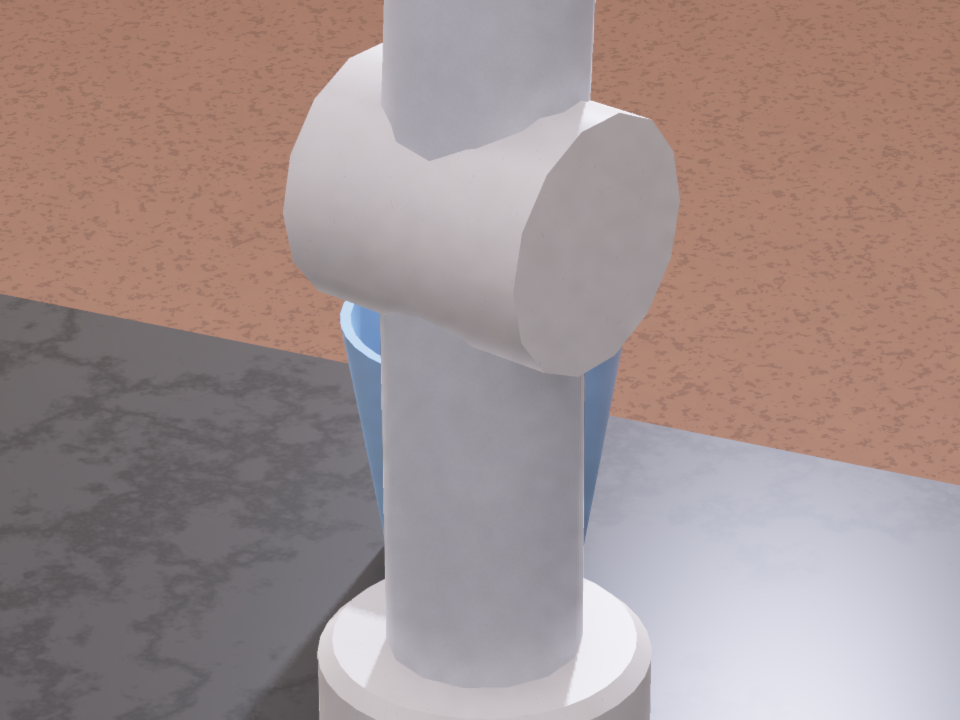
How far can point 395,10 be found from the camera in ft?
3.143

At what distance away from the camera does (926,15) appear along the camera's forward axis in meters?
3.805

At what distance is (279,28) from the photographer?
148.99 inches

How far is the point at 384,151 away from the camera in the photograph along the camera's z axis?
38.19 inches

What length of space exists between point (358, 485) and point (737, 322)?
2045 millimetres

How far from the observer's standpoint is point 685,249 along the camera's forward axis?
10.981ft

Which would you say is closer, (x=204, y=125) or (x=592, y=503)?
(x=592, y=503)

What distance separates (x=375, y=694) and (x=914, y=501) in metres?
0.230

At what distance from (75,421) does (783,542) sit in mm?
231

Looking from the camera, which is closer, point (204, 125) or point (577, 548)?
point (577, 548)

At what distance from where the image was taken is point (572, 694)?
1025 mm

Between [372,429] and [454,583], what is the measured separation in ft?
0.381

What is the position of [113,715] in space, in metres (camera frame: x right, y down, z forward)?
(-0.101, 0.098, 1.082)

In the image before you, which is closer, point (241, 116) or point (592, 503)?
point (592, 503)

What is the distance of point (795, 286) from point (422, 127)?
2.339 metres

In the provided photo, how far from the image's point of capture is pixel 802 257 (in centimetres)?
333.2

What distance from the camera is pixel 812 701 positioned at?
42.75 inches

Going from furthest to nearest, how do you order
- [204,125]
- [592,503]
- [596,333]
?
[204,125], [592,503], [596,333]

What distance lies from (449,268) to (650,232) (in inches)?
2.35

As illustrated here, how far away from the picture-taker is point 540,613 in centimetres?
102.2

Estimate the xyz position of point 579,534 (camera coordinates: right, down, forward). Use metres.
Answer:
(0.026, 0.046, 1.030)

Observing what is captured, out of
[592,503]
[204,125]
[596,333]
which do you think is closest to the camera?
[596,333]

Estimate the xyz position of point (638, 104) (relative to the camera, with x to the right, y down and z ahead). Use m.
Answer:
(0.146, -0.236, 3.619)
